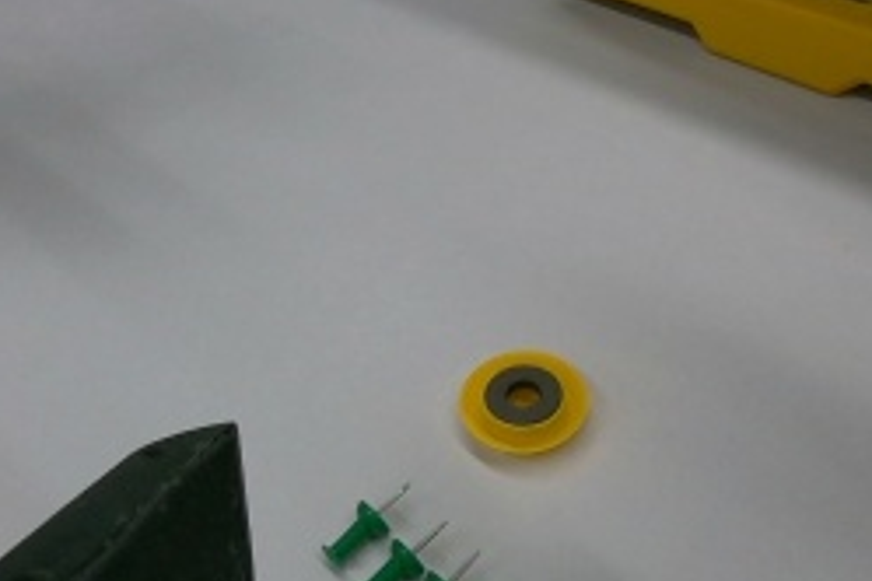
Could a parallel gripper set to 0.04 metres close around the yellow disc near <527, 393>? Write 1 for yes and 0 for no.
1
